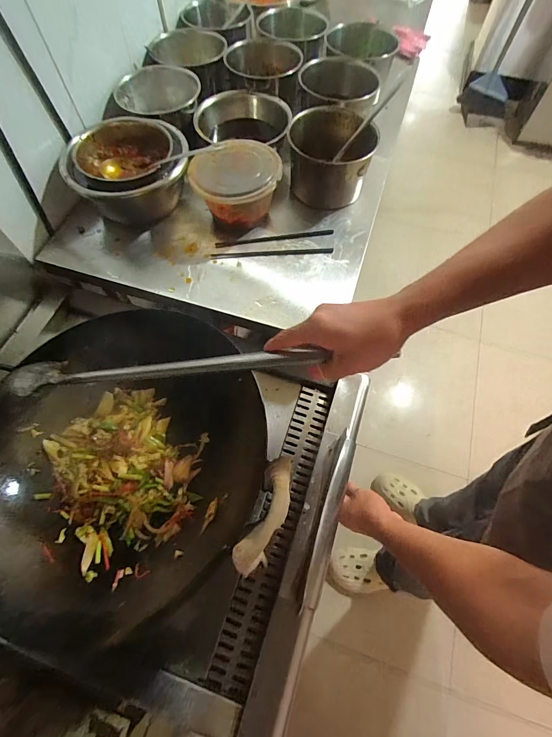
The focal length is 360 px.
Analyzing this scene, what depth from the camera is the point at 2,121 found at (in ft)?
1.88

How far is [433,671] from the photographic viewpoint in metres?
1.08

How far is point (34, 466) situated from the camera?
562 millimetres

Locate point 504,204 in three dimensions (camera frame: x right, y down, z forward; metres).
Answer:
(1.184, -0.847, 1.807)

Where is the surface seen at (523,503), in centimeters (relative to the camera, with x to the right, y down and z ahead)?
(35.6, 19.5, 51.7)

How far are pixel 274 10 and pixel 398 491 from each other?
144.7cm

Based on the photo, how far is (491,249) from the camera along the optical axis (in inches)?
12.18

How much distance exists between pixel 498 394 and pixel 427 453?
1.280 ft

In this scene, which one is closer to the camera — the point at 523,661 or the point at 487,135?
the point at 523,661

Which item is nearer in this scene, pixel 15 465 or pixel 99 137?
pixel 15 465

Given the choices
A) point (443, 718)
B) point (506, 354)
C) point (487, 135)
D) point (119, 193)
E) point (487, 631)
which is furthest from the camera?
point (487, 135)

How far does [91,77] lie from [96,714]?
3.982ft

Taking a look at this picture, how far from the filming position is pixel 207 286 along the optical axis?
0.66 metres

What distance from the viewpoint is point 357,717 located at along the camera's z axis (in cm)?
108.2

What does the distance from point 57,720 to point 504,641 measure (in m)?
0.55

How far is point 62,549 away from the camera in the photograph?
20.06 inches

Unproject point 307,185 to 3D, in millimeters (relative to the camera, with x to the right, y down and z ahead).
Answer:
(70, -400, 765)

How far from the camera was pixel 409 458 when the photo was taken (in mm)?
1336

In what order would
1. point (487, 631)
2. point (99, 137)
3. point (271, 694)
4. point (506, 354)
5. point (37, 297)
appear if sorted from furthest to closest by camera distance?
point (506, 354) → point (37, 297) → point (99, 137) → point (271, 694) → point (487, 631)

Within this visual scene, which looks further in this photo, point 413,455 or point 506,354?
point 506,354

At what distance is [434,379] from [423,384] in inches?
2.18

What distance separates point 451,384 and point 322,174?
3.453ft

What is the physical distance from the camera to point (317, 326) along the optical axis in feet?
1.16
